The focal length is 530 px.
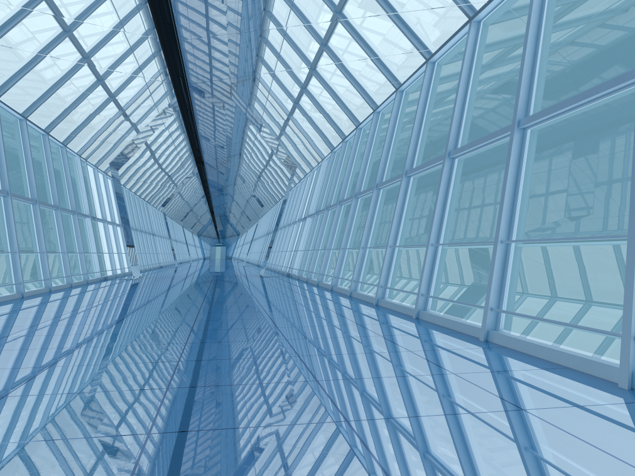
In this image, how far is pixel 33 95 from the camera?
1131cm

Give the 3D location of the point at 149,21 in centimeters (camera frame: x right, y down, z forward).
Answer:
(-206, -256, 605)

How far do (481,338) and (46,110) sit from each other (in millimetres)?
11570

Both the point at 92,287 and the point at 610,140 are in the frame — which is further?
the point at 610,140

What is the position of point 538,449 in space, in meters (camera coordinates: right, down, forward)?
(0.99, 0.90, 2.77)

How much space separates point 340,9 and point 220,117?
5.25 metres

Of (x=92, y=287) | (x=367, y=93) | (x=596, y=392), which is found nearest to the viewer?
(x=596, y=392)

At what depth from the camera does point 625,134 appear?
4163 cm

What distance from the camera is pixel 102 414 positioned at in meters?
3.41

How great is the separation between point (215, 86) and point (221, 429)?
6.98 m

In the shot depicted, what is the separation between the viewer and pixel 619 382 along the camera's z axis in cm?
389

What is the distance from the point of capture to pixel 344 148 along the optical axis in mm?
17974

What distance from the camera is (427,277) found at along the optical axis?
7.84 metres

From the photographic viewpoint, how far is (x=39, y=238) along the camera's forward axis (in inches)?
571

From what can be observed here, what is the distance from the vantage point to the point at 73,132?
15338mm

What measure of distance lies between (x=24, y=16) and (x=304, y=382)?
6002 millimetres

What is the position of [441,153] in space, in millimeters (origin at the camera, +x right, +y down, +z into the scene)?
(7386, -4870, 31728)

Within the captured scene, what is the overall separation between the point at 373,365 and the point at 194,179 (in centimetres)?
1754

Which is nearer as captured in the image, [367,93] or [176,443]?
[176,443]

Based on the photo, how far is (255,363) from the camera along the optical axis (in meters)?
4.83

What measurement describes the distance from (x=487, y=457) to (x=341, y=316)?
213 inches

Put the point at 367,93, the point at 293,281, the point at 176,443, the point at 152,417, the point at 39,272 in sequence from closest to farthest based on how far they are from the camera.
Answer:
the point at 176,443
the point at 152,417
the point at 367,93
the point at 293,281
the point at 39,272

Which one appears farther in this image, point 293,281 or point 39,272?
point 39,272
